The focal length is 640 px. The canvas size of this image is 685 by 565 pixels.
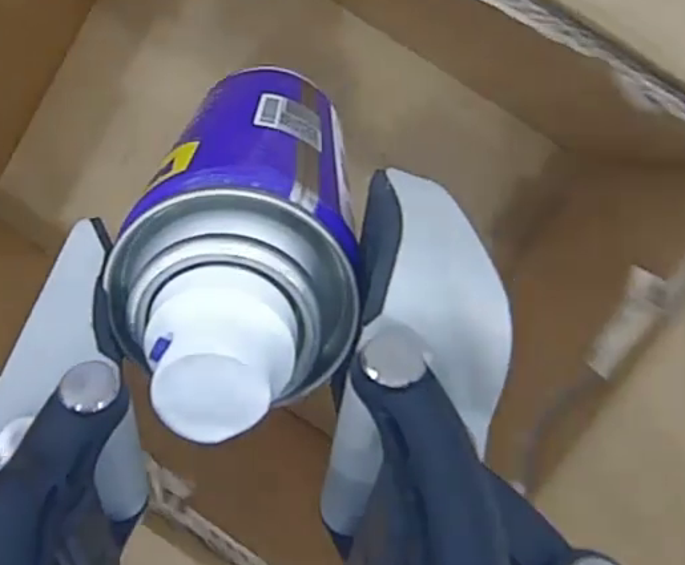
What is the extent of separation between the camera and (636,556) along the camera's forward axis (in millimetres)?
233

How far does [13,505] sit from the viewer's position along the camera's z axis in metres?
0.073

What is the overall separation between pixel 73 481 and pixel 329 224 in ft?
0.171

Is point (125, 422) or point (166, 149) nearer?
point (125, 422)

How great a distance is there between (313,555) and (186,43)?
0.274 m

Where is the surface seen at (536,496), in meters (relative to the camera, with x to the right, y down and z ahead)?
(0.068, 0.076, 0.249)

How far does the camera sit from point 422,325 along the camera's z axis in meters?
0.092

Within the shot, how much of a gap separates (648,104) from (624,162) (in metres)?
0.092

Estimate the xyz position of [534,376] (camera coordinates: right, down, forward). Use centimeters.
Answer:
(7.9, 4.0, 28.7)

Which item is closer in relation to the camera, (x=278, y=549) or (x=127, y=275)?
(x=127, y=275)

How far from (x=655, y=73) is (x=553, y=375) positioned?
122 millimetres

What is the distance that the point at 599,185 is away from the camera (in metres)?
0.336

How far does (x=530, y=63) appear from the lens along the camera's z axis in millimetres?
260

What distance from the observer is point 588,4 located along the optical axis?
0.691 feet

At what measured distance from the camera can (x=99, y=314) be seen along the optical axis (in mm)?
102

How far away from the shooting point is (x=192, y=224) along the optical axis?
10.0 cm

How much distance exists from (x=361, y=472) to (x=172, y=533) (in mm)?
195

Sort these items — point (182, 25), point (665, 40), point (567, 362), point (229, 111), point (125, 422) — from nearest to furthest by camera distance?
point (125, 422) → point (229, 111) → point (665, 40) → point (567, 362) → point (182, 25)

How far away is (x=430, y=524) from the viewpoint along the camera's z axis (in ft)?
0.248

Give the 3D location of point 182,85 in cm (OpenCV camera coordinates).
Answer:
(-9.5, -11.3, 36.4)

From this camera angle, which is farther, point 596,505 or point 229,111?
point 596,505

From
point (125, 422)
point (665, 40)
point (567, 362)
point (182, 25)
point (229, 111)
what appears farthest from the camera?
point (182, 25)

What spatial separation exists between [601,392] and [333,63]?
0.734 feet
